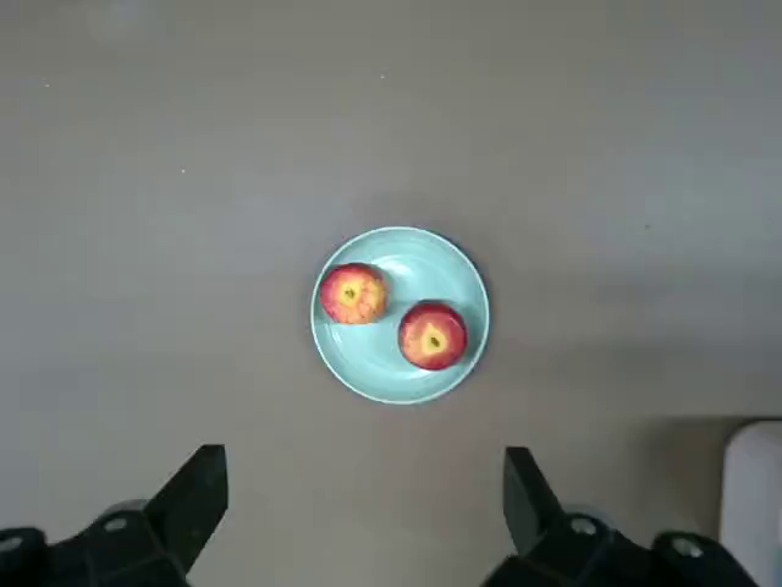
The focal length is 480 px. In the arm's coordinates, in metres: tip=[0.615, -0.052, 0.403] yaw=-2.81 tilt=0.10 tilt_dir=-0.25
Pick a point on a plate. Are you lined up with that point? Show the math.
Plate: pixel (422, 265)
Spot straight below the gripper: (416, 326)
Offset right in the picture: about 0.003 m
Offset up in the picture: about 0.060 m
Picture right, in the arm's axes = (cos(yaw), sin(yaw)) = (cos(-2.81), sin(-2.81)) = (-0.946, -0.326)
Picture up, in the arm's axes = (-sin(yaw), cos(yaw)) = (0.326, -0.946)
Move = offset right * picture right + offset up * picture up = 0.003 * (-0.946, -0.326) + 0.060 * (0.326, -0.946) = (0.017, -0.058) m
Target = tip + move = (0.615, -0.052) + (0.017, -0.058) = (0.632, -0.110) m
Distance to move = sqrt(0.017^2 + (-0.058)^2) = 0.060 m
Lined up (within 0.02 m)? 0.060 >= 0.02, so no
